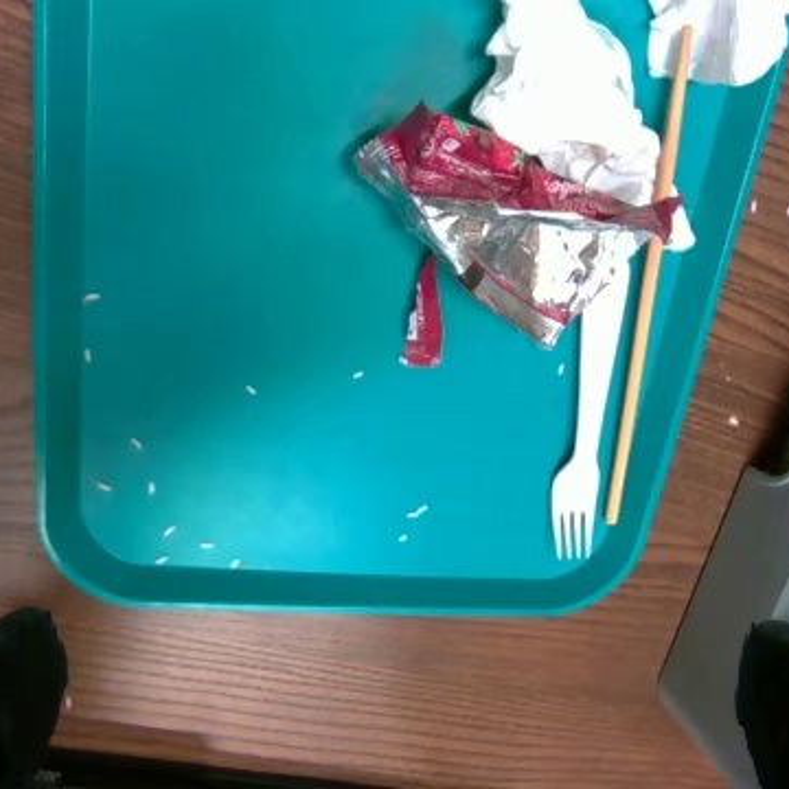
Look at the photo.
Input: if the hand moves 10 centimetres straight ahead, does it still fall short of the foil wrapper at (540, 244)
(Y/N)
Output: Y
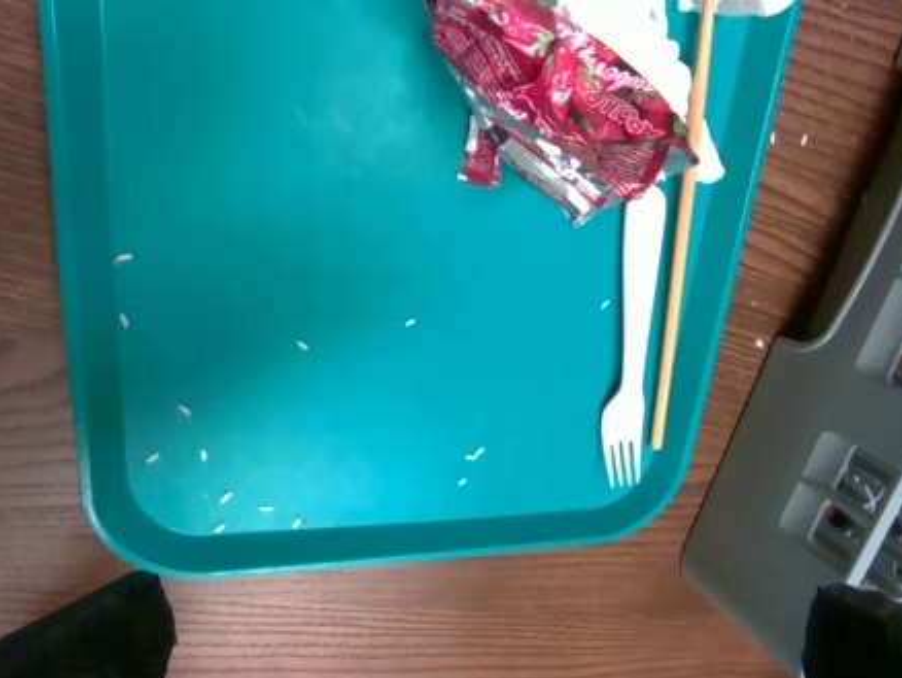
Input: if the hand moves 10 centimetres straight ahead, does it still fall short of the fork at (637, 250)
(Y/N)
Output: Y
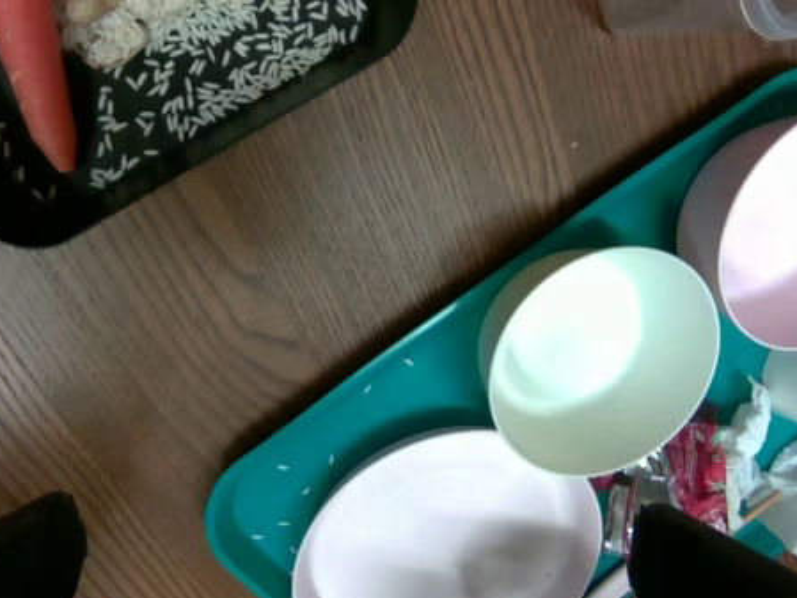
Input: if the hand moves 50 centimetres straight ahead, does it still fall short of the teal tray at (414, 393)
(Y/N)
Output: N
